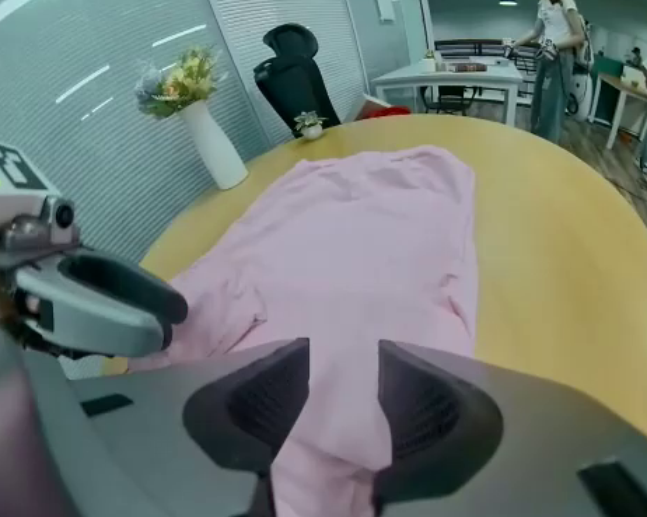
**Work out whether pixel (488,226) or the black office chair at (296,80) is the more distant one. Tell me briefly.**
Probably the black office chair at (296,80).

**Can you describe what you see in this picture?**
A pink garment is spread on a round yellow table in front of my gripper, with another gripper at the left, a vase of flowers, a small potted plant, and a person standing near a white table in the background.

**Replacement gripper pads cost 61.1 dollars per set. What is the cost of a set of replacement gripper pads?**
A set costs 61.1 dollars.

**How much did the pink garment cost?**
I can't tell what it cost from the photo.

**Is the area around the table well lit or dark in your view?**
It is well lit.

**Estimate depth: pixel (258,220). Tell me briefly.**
Looks like 34.0 cm.

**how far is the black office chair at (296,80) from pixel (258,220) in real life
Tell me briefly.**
About 68.3 cm, straight-line.

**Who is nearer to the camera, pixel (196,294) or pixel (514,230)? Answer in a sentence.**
Pixel (514,230) is closer.

